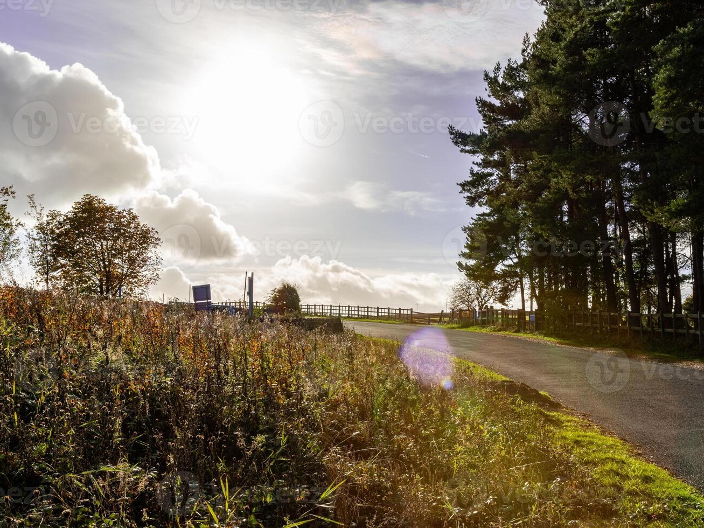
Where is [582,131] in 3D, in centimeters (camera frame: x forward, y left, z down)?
(2569, -1220, -702)

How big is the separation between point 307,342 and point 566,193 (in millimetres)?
19932

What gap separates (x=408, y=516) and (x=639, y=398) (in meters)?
7.30

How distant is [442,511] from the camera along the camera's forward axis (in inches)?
182

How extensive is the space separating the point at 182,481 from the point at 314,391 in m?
2.47

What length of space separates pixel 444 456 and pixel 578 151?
18.5 m

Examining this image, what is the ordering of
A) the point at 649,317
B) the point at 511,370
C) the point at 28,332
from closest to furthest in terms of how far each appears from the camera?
the point at 28,332
the point at 511,370
the point at 649,317

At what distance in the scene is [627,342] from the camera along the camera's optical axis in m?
19.5

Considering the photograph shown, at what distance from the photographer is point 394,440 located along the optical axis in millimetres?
5942

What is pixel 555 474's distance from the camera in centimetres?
579

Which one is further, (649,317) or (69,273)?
(69,273)

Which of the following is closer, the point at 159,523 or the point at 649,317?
the point at 159,523

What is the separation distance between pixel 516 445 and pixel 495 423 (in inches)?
38.3

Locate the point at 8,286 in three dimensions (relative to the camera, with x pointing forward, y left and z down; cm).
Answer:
(827, 575, 39)

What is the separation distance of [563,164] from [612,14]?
237 inches

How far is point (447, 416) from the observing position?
7304 mm

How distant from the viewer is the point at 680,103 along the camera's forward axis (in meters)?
15.7

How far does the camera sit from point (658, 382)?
36.8ft

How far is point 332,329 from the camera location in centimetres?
1637

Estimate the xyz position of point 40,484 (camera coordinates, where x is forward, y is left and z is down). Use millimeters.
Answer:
(3807, 2406, 1700)

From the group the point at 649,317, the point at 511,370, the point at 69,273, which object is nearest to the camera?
the point at 511,370

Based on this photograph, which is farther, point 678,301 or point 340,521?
point 678,301

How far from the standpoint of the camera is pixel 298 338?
10439 mm
